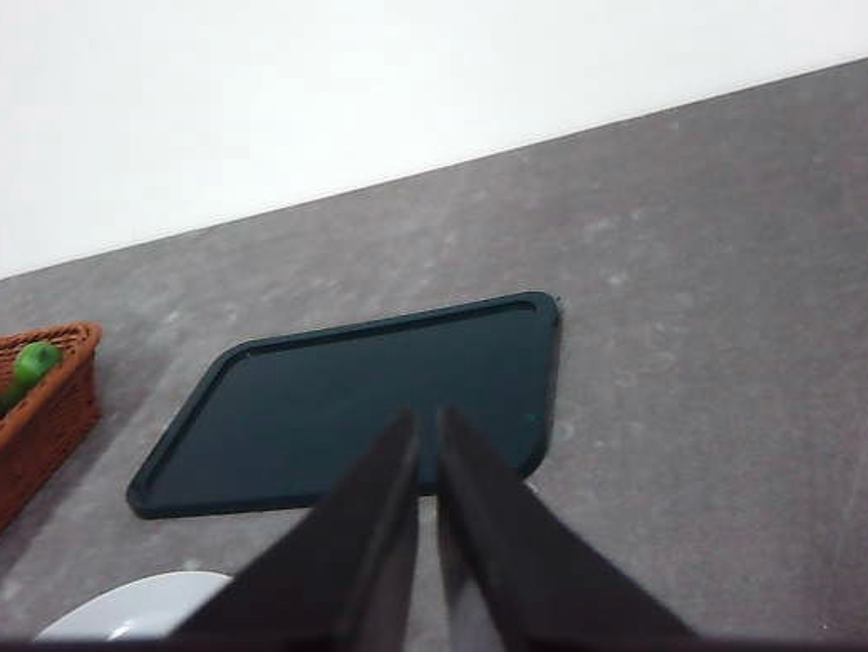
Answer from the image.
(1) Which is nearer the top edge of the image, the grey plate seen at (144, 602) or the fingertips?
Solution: the fingertips
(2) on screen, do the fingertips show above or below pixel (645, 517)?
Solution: above
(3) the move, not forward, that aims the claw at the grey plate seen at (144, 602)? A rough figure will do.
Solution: left: 14 centimeters and down: 23 centimeters
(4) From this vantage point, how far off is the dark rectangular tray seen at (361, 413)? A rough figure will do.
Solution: 46 centimeters
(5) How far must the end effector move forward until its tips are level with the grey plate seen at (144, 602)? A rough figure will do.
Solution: 19 centimeters
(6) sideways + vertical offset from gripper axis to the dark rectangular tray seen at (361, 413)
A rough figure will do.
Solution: left: 4 centimeters and down: 19 centimeters
